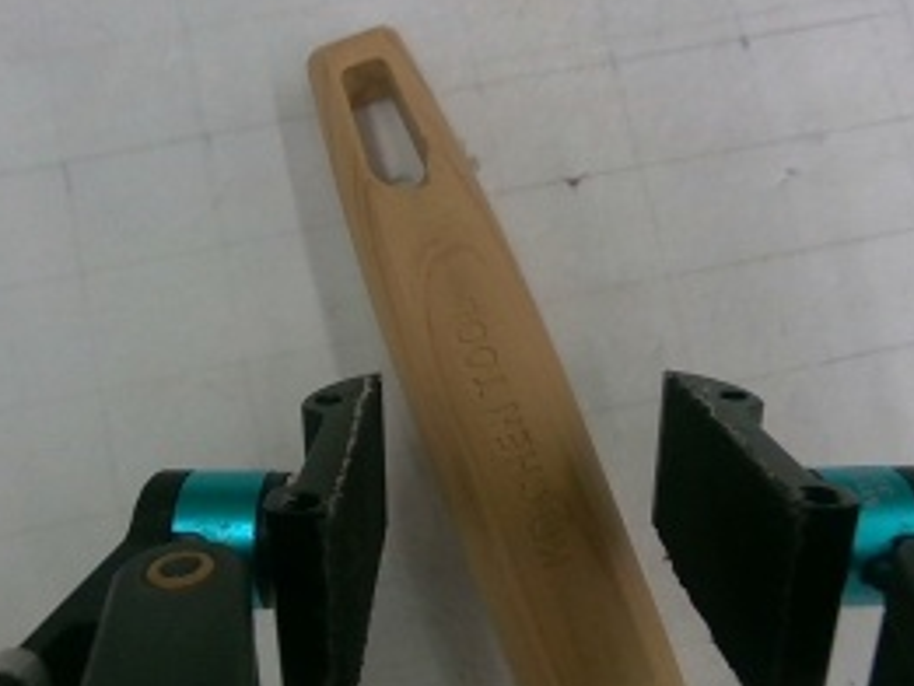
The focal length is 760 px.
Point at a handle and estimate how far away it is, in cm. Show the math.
Pixel: (499, 418)
Opposite edges: (428, 446), (569, 393)
Span in pixels = √((569 - 428)² + (446 - 393)²) = 151 px
True span ≈ 2.1 cm
Depth = focal length · true span / span in pixels = 760 · 2.1 / 151 = 10.6 cm
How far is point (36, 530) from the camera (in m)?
0.119
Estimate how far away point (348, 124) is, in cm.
11.5
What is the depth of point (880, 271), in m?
0.128
